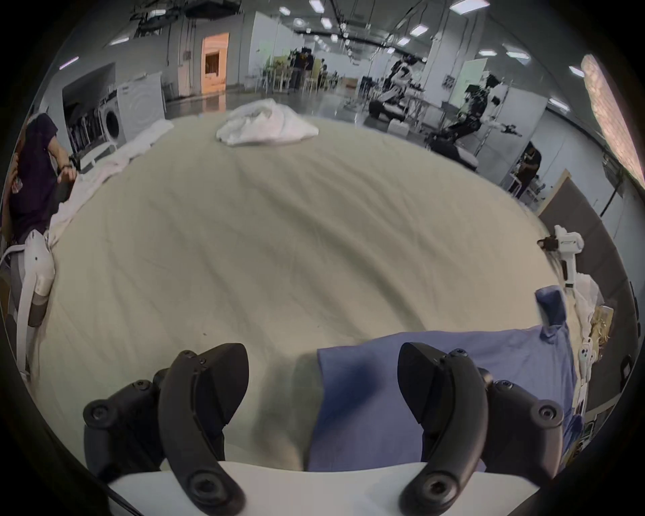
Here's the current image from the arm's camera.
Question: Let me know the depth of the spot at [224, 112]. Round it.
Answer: It's 51cm away.

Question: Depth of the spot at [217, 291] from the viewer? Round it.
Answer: It's 14cm away.

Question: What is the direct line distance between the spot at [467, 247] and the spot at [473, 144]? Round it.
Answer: Roughly 370cm.

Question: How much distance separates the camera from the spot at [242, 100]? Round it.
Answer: 278cm.

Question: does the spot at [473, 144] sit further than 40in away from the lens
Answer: Yes

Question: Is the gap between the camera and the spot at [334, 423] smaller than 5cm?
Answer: No

